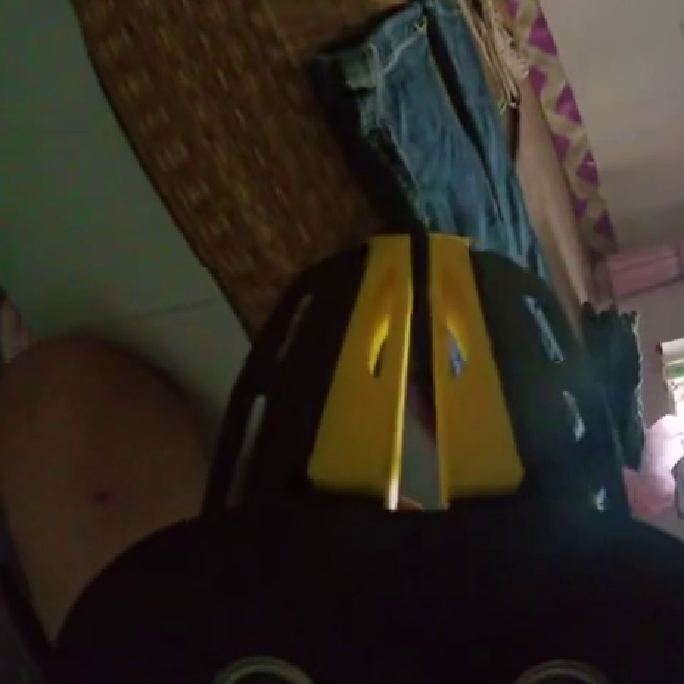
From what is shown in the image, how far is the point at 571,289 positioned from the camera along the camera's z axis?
128.7cm

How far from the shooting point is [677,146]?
1997 millimetres

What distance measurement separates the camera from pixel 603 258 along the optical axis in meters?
2.790

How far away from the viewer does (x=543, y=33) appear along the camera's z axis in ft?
6.013

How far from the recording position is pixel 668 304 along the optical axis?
232.0 cm

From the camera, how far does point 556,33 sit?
1803 millimetres

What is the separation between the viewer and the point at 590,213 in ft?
8.645

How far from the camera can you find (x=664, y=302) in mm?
2350

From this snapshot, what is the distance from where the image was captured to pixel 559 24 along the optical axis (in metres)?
1.752
